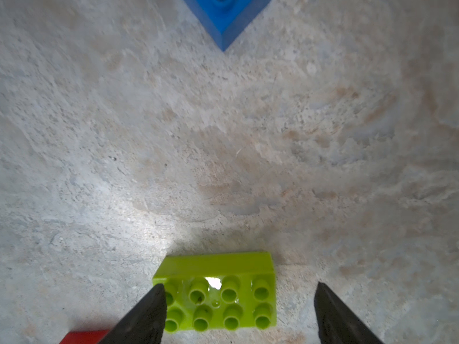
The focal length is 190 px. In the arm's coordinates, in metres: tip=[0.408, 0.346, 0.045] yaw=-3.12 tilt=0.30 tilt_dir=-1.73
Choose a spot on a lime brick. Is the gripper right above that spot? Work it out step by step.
Lime brick: at (218, 297)
Where the gripper would land: (238, 281)
Gap right in the image: about -0.010 m
Gap up in the image: about -0.008 m
Image right, in the arm's axes = (cos(yaw), sin(yaw)) = (cos(-3.12), sin(-3.12)) = (-1.000, -0.022)
Image up, in the arm's axes = (-sin(yaw), cos(yaw)) = (0.022, -1.000)
Move = gap right * image right + gap up * image up = -0.010 * (-1.000, -0.022) + (-0.008) * (0.022, -1.000) = (0.010, 0.008) m
Target = tip + move = (0.408, 0.346) + (0.010, 0.008) = (0.418, 0.354) m
Length of the move = sqrt(0.010^2 + 0.008^2) = 0.013 m
Lined up (within 0.02 m)? 0.013 < 0.02, so yes
